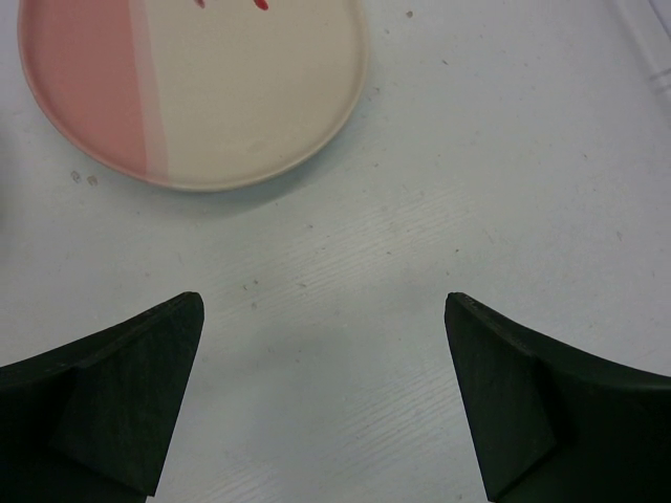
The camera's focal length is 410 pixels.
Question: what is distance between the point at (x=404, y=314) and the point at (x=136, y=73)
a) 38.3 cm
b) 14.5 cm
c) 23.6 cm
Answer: c

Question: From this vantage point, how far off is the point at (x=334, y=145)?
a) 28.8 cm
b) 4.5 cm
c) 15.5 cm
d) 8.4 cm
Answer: a

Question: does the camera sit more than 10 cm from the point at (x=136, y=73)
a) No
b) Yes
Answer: b

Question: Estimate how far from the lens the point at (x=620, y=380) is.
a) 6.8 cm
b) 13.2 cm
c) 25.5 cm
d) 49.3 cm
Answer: a

